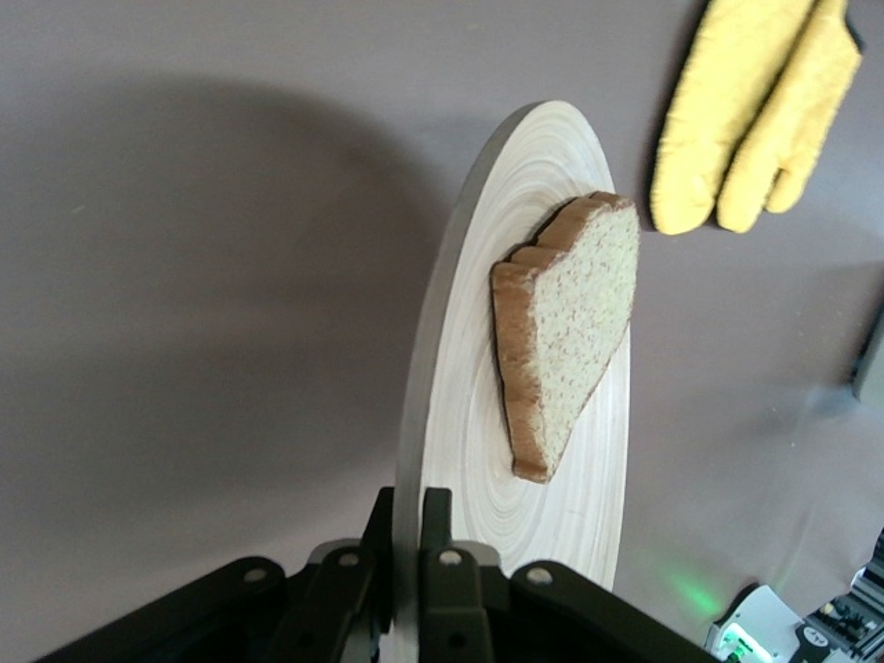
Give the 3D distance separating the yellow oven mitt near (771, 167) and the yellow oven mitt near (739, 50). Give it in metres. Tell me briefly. Approximately 0.125m.
